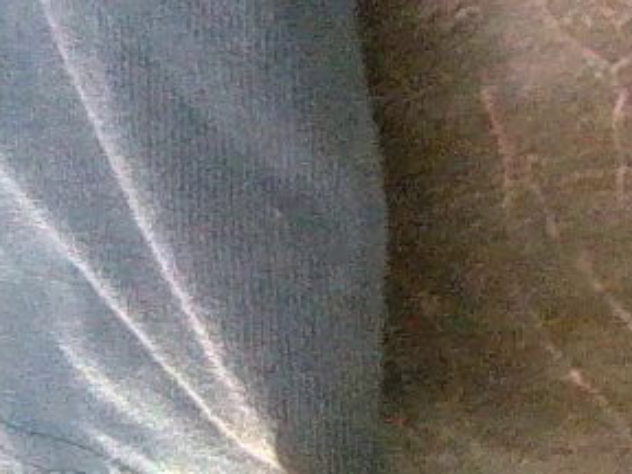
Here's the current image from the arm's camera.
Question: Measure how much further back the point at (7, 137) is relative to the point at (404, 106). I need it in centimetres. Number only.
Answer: 3.5

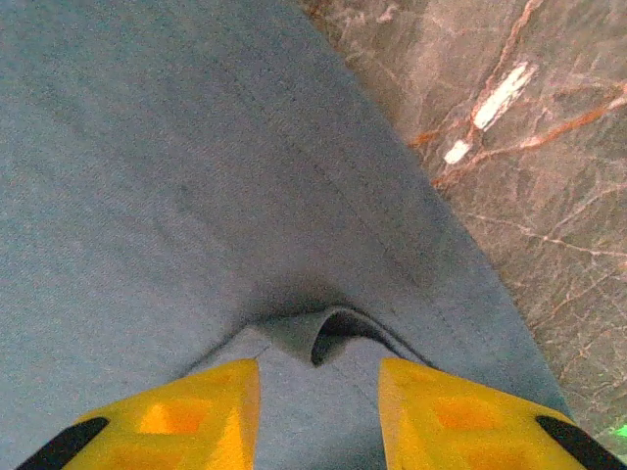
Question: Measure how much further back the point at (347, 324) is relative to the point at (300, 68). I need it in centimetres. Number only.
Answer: 3.4

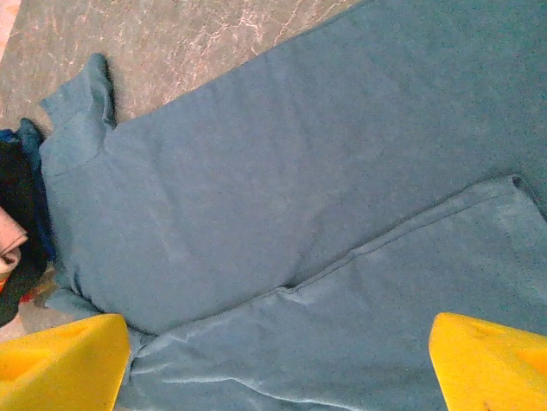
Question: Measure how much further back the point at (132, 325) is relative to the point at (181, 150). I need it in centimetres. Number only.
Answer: 10.5

